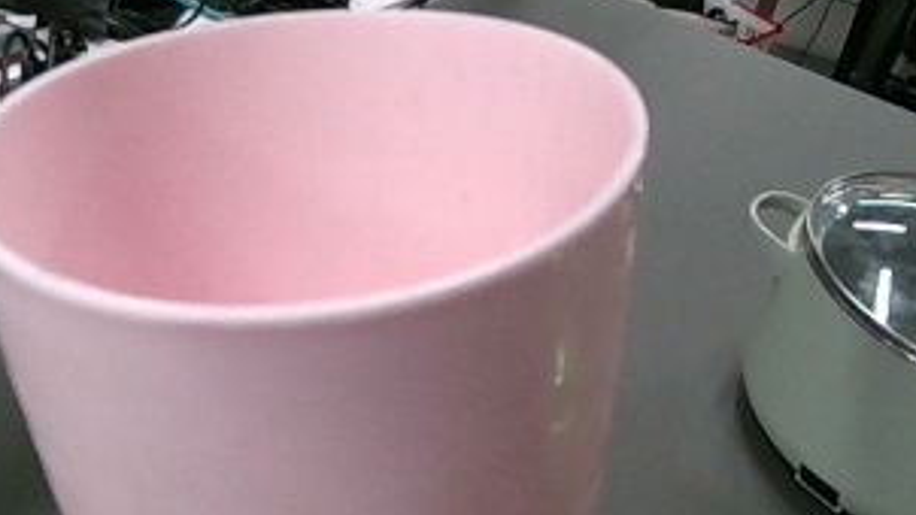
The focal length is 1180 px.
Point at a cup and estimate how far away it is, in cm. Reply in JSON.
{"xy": [301, 262], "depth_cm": 15.3}
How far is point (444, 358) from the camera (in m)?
0.09
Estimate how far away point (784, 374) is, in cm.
72.7
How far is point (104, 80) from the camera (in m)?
0.14
